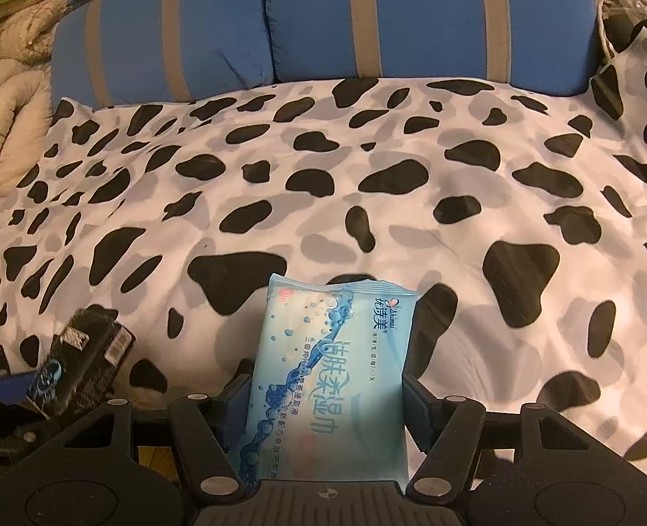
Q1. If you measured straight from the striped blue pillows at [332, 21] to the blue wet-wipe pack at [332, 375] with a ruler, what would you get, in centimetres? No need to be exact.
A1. approximately 61 cm

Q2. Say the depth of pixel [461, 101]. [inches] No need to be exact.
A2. approximately 19 in

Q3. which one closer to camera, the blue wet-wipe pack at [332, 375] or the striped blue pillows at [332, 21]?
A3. the blue wet-wipe pack

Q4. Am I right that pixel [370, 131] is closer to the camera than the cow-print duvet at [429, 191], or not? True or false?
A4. false

